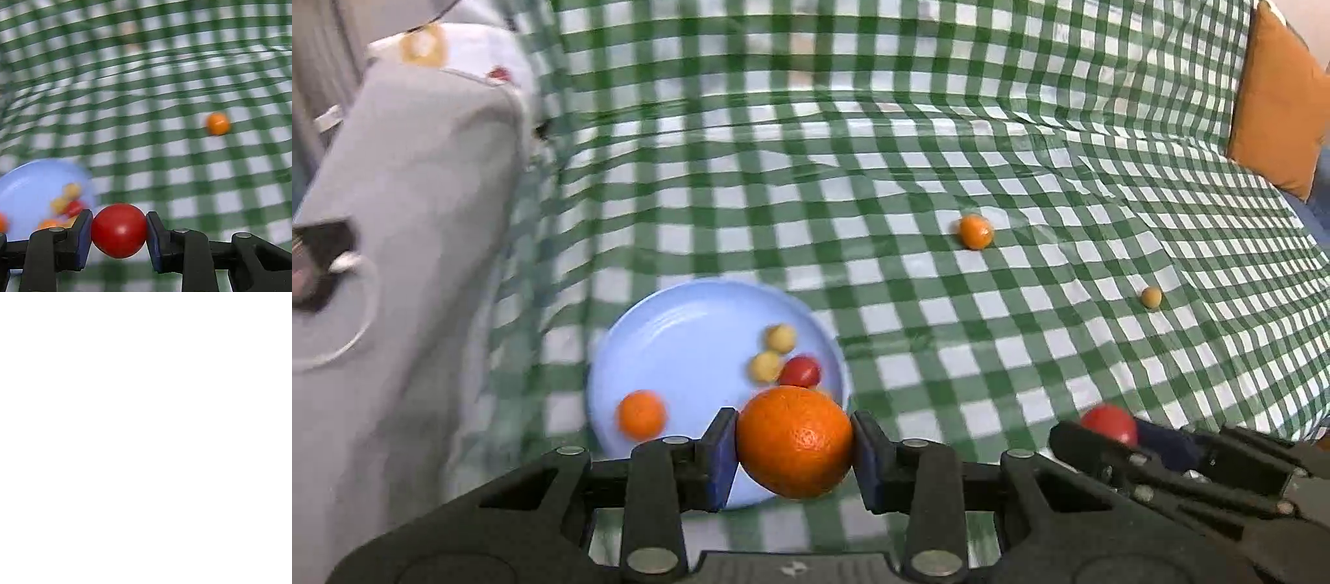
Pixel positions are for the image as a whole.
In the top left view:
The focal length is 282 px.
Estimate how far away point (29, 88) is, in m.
0.69
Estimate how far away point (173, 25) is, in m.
0.61
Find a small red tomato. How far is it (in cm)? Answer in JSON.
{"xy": [119, 231], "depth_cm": 12.5}
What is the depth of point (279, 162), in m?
0.37
